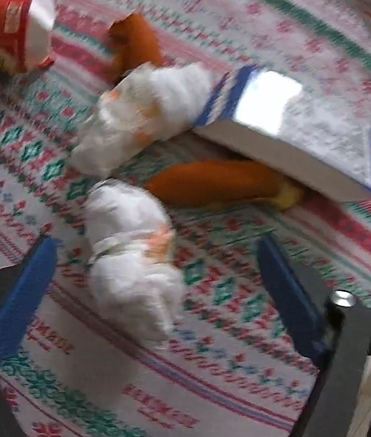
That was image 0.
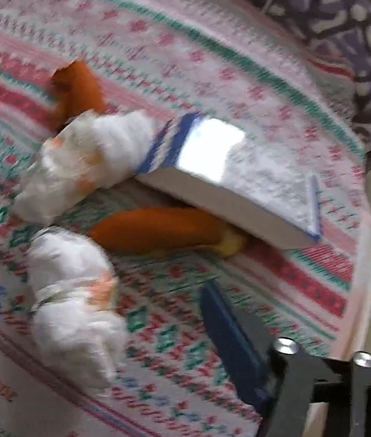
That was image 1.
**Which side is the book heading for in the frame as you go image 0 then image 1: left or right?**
left

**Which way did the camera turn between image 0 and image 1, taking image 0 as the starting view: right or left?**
right

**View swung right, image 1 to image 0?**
no

